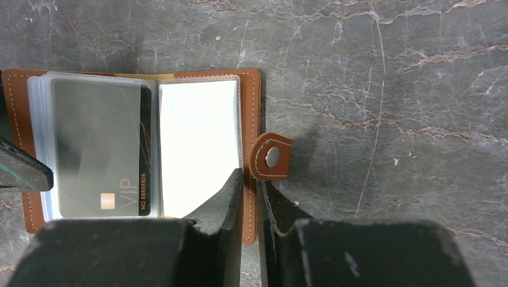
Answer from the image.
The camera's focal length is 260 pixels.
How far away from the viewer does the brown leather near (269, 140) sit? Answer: ~13.6 centimeters
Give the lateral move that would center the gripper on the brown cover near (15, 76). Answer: left 13.8 centimeters
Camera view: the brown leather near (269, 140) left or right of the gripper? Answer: right
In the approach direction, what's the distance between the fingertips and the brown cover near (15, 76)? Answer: ~4.5 centimeters
